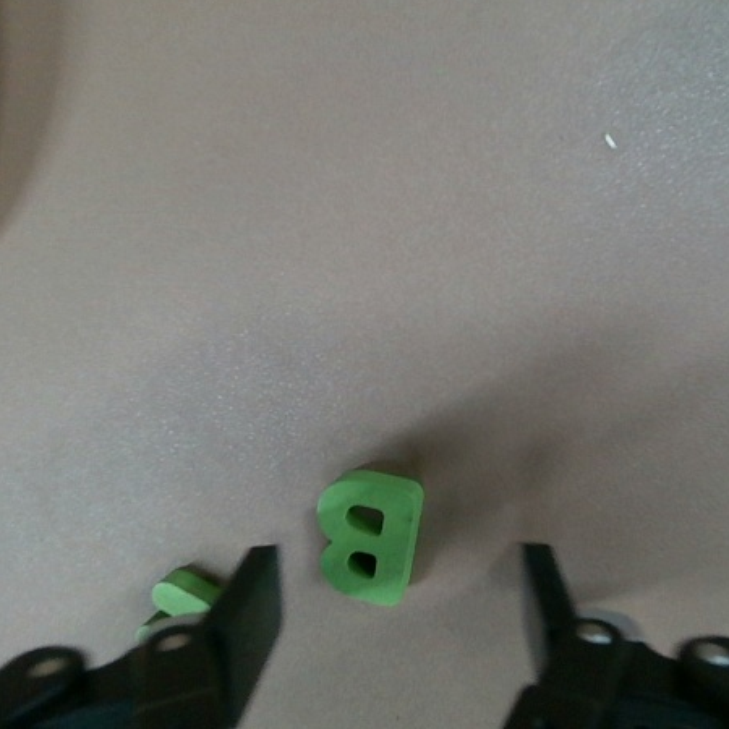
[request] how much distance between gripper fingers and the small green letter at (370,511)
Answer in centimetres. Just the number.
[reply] 2
